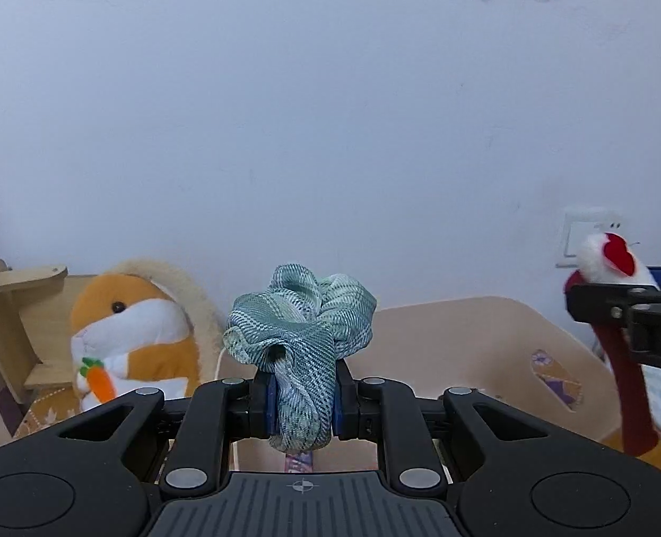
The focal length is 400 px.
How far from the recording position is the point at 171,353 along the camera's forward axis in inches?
12.12

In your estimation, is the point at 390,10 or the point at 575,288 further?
the point at 390,10

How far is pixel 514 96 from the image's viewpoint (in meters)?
0.417

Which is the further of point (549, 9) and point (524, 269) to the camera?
point (524, 269)

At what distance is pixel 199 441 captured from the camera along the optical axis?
0.071 metres

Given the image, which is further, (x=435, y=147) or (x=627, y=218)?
(x=627, y=218)

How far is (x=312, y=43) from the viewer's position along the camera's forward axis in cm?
36.6

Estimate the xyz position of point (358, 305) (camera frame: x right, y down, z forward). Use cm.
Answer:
(1.0, 1.3, 14.4)

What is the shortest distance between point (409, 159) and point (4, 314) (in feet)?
1.741

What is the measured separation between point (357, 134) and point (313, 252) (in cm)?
14.4

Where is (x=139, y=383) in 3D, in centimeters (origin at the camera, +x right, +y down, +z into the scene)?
(-15.3, 9.4, 28.5)

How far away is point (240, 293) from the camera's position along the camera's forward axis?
466mm

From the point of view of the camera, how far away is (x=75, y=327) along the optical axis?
28.3 cm

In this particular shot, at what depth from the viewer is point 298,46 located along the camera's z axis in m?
0.365

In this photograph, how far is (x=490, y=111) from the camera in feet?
1.385

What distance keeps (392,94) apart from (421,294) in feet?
0.822

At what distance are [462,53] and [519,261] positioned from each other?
285mm

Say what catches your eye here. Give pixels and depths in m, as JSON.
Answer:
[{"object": "wooden stand", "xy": [18, 314], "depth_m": 0.393}, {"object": "beige bin", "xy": [464, 340], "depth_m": 0.391}, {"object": "green checked scrunchie", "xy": [299, 325], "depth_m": 0.121}, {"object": "plush", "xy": [609, 261], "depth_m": 0.156}]
